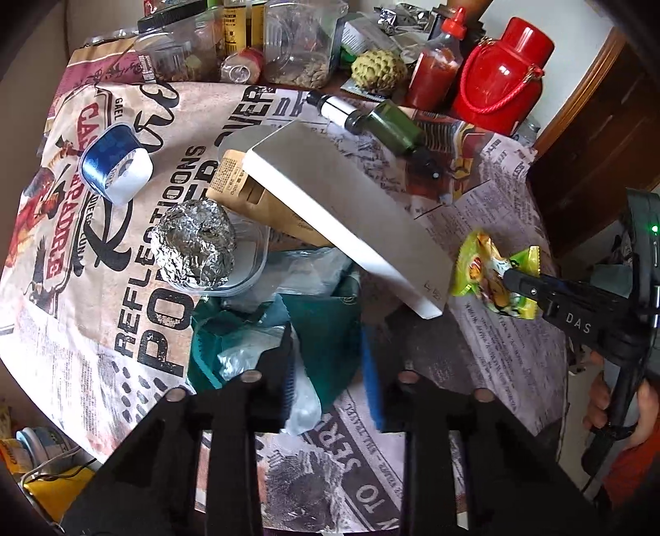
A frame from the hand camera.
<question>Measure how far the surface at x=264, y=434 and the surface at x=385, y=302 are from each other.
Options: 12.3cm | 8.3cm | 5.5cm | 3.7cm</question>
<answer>12.3cm</answer>
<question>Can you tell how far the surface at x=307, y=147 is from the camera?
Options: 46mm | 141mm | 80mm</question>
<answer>141mm</answer>
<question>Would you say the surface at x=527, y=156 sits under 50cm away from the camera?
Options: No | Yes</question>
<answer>Yes</answer>
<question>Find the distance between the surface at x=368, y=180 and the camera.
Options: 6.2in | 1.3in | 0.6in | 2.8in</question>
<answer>6.2in</answer>
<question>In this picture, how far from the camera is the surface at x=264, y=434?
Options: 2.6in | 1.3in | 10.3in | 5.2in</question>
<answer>5.2in</answer>
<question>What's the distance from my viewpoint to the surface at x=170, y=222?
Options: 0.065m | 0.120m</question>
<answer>0.120m</answer>
